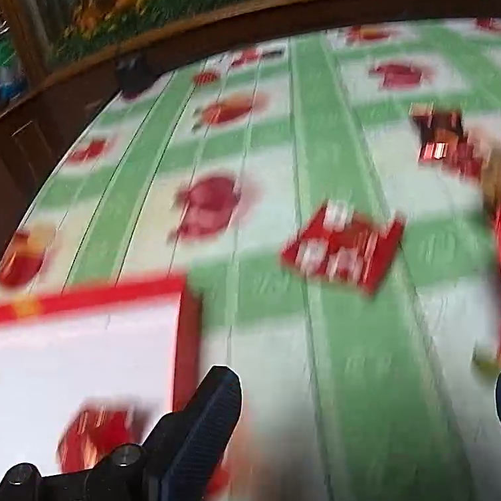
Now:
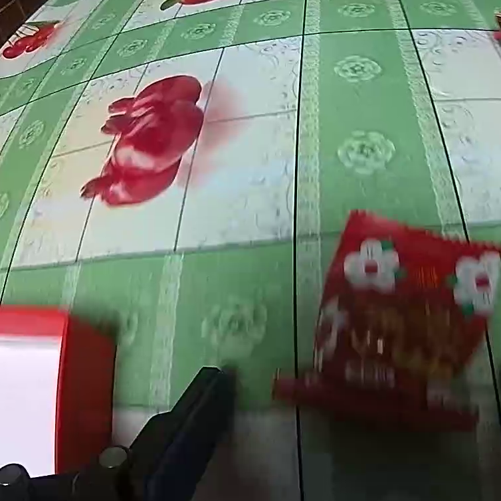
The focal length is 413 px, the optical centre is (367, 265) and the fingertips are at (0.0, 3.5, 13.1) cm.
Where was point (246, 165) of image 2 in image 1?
[270, 213]
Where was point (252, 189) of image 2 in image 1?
[275, 224]
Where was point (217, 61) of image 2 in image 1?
[242, 160]
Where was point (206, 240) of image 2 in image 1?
[253, 250]
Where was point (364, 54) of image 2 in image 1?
[332, 145]
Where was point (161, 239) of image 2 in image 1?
[225, 254]
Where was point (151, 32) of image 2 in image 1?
[190, 145]
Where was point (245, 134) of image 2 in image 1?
[267, 198]
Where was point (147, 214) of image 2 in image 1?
[214, 243]
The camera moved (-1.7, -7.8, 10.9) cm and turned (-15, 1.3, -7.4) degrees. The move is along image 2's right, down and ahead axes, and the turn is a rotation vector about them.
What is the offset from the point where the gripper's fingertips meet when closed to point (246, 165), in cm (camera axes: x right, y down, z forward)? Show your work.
In image 1: (270, 213)
Lens distortion: small
Without the rotation = (270, 213) rotated by (15, -1.3, 7.4) degrees = (268, 82)
Disparity in y = 82 − 165 = -83 px
Pixels from centre = 82 − 265 = -183 px
Depth = (focal length × move down − pixels from centre × move ahead) ÷ disparity = (413 × (-7.8) − (-183) × 10.9) ÷ (-83) = (-3221.4 − (-1994.7)) ÷ (-83) = -1226.7 ÷ (-83) = 14.8 cm
Right of the camera ≈ -4.6 cm
Down from the camera ≈ -3.8 cm
Offset = (right, down, depth) − fingertips = (-4.6, -3.8, 14.8) − (0.0, 3.5, 13.1) = (-4.6, -7.3, 1.7) cm
Would closing now pinch that exact spot? no
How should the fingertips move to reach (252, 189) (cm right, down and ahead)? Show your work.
In image 1: (275, 224)
Lens distortion: small
Without the rotation = (275, 224) rotated by (15, -1.3, 7.4) degrees = (272, 96)
Disparity in y = 96 − 189 = -93 px
Pixels from centre = 96 − 265 = -169 px
Depth = (focal length × move down − pixels from centre × move ahead) ÷ disparity = (413 × (-7.8) − (-169) × 10.9) ÷ (-93) = (-3221.4 − (-1842.1)) ÷ (-93) = -1379.3 ÷ (-93) = 14.8 cm
Right of the camera ≈ -4.3 cm
Down from the camera ≈ -2.8 cm
Offset = (right, down, depth) − fingertips = (-4.3, -2.8, 14.8) − (0.0, 3.5, 13.1) = (-4.3, -6.3, 1.7) cm
Would closing now pinch that exact spot? no
